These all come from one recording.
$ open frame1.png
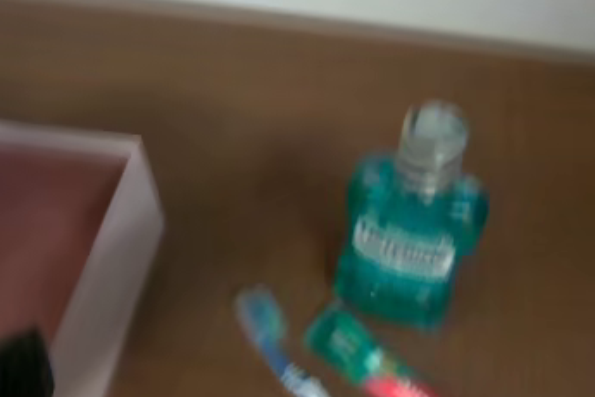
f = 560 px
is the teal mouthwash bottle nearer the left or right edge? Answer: Right
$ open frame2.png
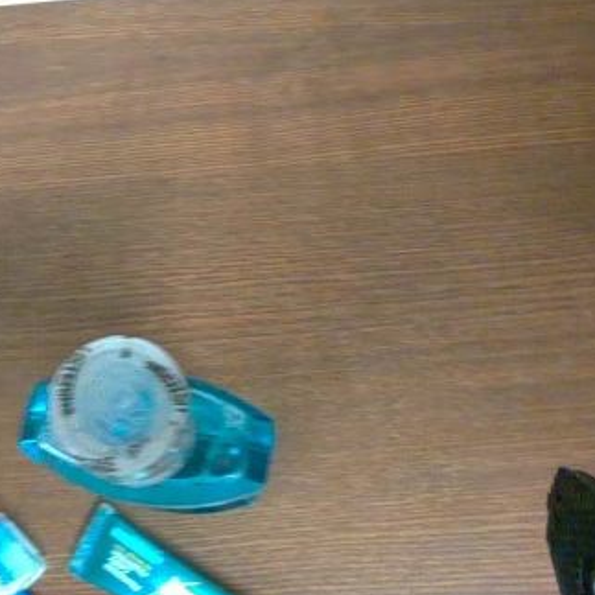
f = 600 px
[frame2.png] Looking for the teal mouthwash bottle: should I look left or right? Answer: Left
